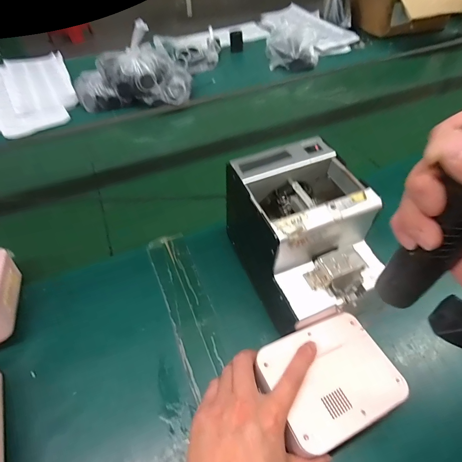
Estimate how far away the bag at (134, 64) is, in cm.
72.3
